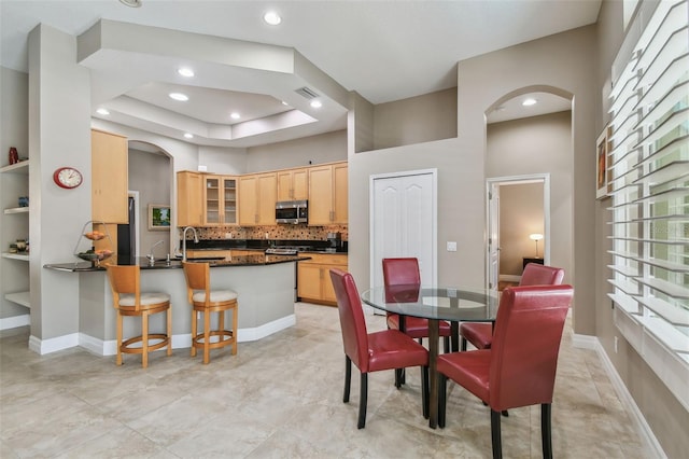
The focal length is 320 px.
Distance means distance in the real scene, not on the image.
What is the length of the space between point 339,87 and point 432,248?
2586mm

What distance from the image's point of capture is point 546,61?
11.4 feet

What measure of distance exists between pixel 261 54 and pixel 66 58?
6.51 ft

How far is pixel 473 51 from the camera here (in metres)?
3.76

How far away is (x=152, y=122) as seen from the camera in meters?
5.38

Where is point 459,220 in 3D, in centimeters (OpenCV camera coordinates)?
(141, -11, 398)

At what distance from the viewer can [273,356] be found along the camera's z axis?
316 centimetres

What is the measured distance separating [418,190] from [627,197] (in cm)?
223

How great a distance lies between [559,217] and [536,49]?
2.72 m

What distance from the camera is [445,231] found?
13.4ft

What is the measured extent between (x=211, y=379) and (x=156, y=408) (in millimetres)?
476

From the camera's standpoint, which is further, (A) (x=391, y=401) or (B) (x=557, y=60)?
(B) (x=557, y=60)

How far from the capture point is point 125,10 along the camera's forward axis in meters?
3.01

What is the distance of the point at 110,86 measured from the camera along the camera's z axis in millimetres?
3881

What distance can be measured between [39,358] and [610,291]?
518 centimetres

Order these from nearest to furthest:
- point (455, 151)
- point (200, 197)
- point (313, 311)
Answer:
point (455, 151)
point (313, 311)
point (200, 197)

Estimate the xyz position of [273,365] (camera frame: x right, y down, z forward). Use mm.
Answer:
(-638, 1231, 2932)

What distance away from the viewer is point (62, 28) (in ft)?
10.8

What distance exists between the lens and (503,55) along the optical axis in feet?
12.2

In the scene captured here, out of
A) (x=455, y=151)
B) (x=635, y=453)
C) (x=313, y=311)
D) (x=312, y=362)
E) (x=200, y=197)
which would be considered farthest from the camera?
(x=200, y=197)

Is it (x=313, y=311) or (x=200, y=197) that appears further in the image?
(x=200, y=197)

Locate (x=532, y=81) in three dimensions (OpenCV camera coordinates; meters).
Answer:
(2.06, -1.63, 3.56)

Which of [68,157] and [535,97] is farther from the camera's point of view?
[535,97]
